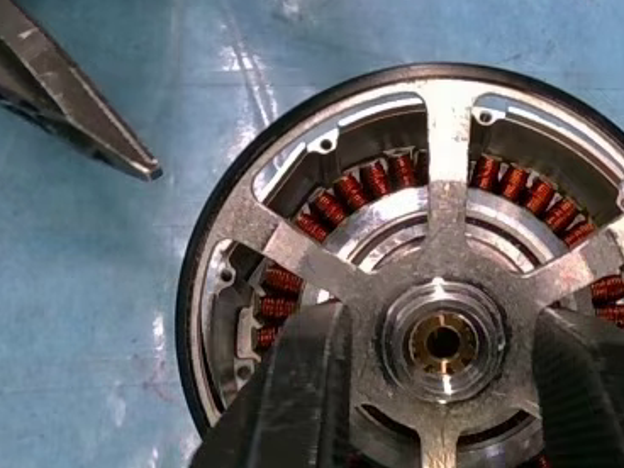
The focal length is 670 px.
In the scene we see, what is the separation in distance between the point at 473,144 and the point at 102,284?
0.303ft

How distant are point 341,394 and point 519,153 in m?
0.053

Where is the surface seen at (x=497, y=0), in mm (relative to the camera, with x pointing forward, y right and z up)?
(199, 56, 70)

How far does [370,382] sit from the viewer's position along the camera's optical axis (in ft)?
0.327

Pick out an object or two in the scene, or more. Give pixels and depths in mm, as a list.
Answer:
- spoked rotor (441, 185): 100 mm

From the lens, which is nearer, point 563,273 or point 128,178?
point 563,273

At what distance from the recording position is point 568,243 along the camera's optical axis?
0.104 meters

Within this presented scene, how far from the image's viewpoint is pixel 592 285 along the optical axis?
0.103 meters

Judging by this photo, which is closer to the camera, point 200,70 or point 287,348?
point 287,348

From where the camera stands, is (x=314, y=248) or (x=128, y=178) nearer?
(x=314, y=248)

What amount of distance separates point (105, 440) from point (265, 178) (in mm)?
74

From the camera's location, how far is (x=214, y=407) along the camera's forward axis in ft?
0.341

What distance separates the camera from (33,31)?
0.142 metres

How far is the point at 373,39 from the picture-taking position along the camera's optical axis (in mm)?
191

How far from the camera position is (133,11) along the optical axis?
0.188 metres

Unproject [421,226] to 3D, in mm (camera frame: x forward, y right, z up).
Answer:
(105, 17, 1)

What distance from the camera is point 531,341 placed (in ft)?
0.322

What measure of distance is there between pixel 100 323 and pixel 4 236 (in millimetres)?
31
